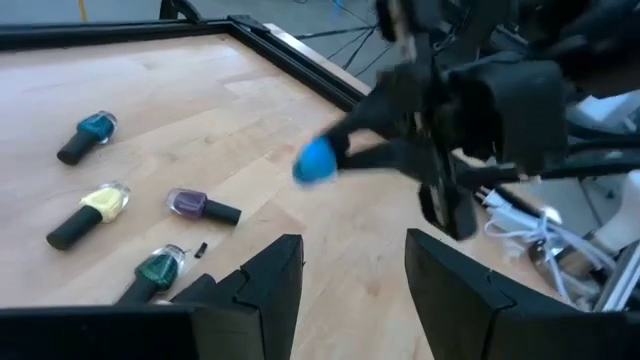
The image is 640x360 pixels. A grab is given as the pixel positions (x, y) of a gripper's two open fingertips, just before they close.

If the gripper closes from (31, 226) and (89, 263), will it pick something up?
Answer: Yes

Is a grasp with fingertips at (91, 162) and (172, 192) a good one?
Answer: No

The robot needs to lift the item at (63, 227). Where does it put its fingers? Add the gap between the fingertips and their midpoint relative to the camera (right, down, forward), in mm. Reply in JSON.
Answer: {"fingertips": [[69, 202], [117, 232]], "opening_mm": 43, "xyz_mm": [-171, 26, 239]}

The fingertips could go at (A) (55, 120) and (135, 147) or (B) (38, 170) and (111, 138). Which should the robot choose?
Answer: A

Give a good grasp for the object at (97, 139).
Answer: [[62, 132], [116, 149]]

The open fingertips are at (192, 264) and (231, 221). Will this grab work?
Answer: No

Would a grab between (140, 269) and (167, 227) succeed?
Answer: No

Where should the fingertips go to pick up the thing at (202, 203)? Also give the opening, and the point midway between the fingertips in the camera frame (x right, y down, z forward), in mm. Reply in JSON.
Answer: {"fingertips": [[193, 229], [208, 196]], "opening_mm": 42, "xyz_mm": [-106, 25, 283]}

